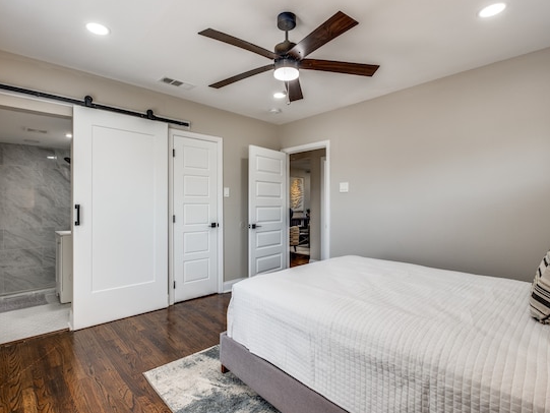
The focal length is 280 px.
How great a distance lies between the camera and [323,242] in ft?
14.3

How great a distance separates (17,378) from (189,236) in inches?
79.4

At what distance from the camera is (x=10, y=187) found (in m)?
4.12

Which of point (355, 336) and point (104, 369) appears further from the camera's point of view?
point (104, 369)

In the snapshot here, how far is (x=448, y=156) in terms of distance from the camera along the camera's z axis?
3026 mm

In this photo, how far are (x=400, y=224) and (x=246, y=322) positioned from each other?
2358mm

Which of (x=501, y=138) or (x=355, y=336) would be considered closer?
(x=355, y=336)

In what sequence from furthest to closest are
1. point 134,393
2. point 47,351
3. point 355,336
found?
1. point 47,351
2. point 134,393
3. point 355,336

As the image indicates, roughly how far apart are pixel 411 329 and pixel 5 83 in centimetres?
355

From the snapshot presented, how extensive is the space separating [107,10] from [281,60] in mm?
1256

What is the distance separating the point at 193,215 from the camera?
369 centimetres

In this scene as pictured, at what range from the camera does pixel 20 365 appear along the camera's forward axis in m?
2.12

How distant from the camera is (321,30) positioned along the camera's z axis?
1.71 meters

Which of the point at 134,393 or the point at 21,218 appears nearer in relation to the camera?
the point at 134,393

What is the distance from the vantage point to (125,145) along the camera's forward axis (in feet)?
10.1

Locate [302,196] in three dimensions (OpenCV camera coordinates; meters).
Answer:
(0.88, -0.32, 9.31)

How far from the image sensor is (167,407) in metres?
1.71

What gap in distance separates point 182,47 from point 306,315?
2.36 metres

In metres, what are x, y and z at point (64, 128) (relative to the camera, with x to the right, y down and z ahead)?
(-2.75, -1.01, 3.61)

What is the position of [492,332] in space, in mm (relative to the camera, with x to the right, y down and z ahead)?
(905, 524, 1214)

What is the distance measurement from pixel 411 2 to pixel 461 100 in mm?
1449

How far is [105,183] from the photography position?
9.60 ft

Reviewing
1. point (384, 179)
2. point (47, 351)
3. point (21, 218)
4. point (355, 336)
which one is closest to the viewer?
point (355, 336)
